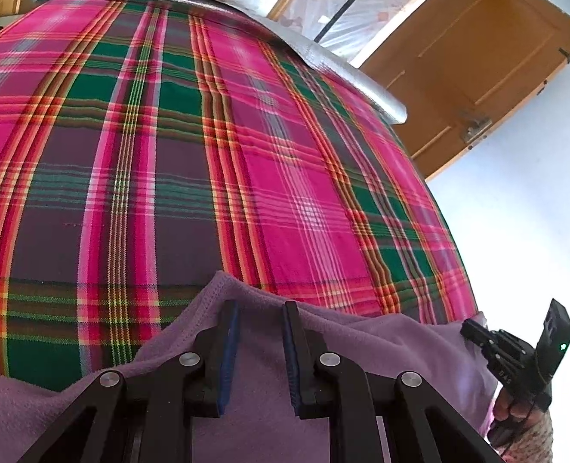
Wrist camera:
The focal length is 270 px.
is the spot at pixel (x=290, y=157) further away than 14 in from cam no
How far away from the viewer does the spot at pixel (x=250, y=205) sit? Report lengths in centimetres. about 17.4 cm
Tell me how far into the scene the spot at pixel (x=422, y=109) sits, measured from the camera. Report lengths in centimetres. about 118.0 cm
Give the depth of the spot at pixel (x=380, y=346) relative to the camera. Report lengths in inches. about 6.4 in
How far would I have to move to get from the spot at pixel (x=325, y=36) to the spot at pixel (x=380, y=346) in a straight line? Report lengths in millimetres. about 1864 mm
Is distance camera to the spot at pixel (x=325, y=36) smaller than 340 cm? yes
